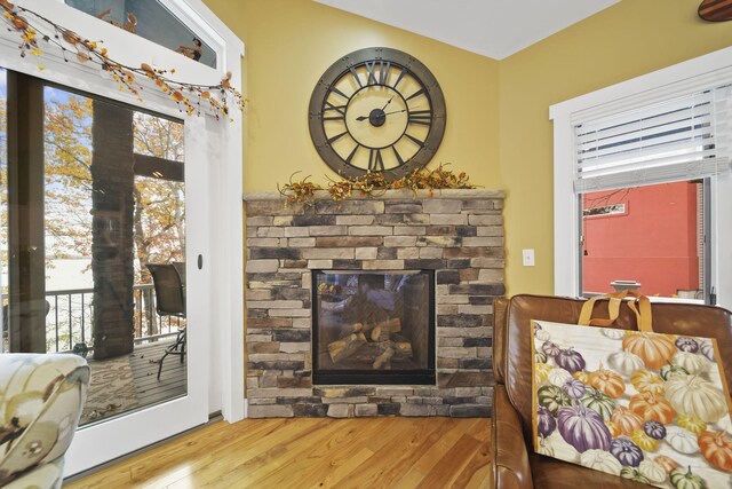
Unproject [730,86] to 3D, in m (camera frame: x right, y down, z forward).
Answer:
(1.70, -0.74, 1.31)

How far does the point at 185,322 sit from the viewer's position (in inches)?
69.5

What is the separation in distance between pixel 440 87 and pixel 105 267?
2.35m

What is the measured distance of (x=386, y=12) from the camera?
191 cm

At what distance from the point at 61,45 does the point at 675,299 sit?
10.9 feet

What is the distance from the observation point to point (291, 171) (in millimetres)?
1952

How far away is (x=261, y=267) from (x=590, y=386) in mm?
1770

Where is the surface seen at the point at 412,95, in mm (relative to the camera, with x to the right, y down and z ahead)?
(330, -1058, 1997)

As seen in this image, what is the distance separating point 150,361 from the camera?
1680 millimetres

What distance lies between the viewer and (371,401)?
1900 mm

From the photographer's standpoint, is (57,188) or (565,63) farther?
(565,63)

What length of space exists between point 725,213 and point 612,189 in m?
0.46

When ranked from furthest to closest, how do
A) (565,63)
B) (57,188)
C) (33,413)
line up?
(565,63), (57,188), (33,413)

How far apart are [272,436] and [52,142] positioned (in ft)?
6.36

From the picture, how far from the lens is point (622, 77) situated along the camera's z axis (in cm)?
157

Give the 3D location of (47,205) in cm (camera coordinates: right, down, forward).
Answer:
(-153, -19, 135)

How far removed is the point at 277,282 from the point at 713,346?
77.5 inches

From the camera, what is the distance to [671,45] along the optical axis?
1426 millimetres

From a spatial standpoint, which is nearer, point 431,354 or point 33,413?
point 33,413

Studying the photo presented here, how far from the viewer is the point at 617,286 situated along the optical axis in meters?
1.51

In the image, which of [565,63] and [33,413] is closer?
[33,413]

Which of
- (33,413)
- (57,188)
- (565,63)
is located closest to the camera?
(33,413)

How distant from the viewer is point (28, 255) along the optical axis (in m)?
1.30
